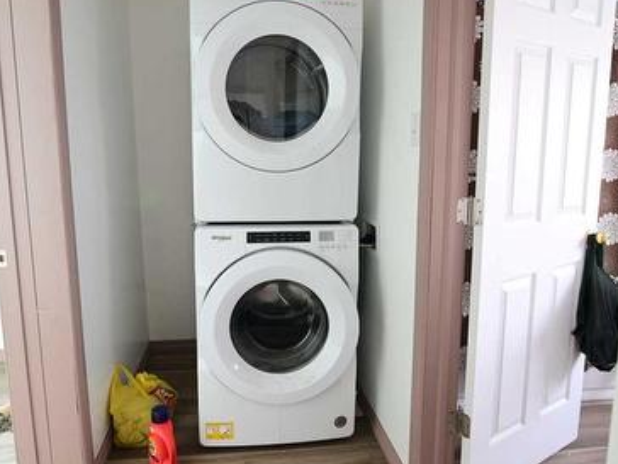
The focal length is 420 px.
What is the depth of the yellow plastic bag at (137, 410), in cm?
168.8
